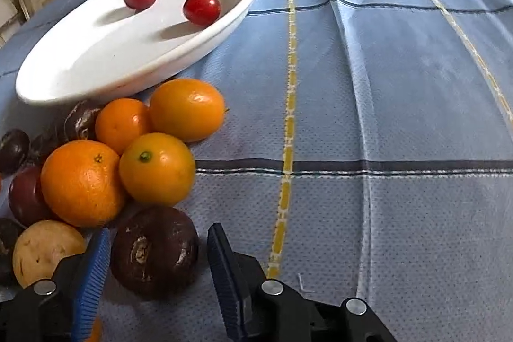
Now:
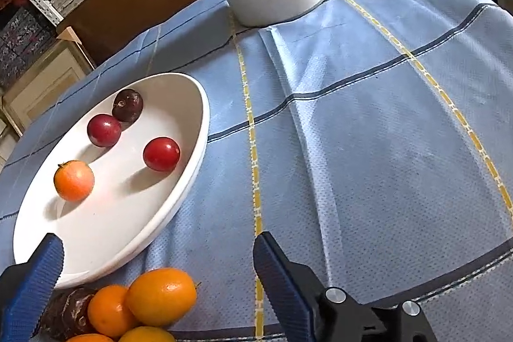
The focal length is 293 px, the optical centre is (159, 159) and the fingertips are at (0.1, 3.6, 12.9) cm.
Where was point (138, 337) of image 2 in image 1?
[156, 137]
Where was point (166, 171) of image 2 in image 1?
[204, 24]
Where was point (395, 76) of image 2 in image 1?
[429, 17]
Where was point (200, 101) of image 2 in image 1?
out of view
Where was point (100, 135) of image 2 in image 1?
out of view
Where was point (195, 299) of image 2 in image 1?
[221, 123]
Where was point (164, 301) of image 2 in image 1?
[189, 110]
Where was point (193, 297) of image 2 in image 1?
[221, 119]
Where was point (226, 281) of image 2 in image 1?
[255, 117]
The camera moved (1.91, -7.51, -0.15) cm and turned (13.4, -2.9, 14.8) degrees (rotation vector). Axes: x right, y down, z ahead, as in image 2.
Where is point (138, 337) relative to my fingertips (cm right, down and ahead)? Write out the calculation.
Same point in image 1: (156, 137)
Lens distortion: too large to triangulate
Estimated depth ≈ 13.6 cm
Right of the camera ≈ -1.1 cm
Down from the camera ≈ 9.5 cm
Offset = (right, down, depth) - fingertips = (-1.1, 9.5, 13.6) - (0.1, 3.6, 12.9) = (-1.2, 5.9, 0.7) cm
Between the fingers? no
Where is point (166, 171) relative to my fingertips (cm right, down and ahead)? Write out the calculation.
Same point in image 1: (204, 24)
Lens distortion: too large to triangulate
Estimated depth ≈ 25.2 cm
Right of the camera = (x - centre x) × depth / focal length = (166 - 159) × 25.2 / 293 = 0.6 cm
Down from the camera = (y - centre y) × depth / focal length = (171 - 159) × 25.2 / 293 = 1.0 cm
Offset = (right, down, depth) - fingertips = (0.6, 1.0, 25.2) - (0.1, 3.6, 12.9) = (0.5, -2.6, 12.3) cm
Between the fingers? no
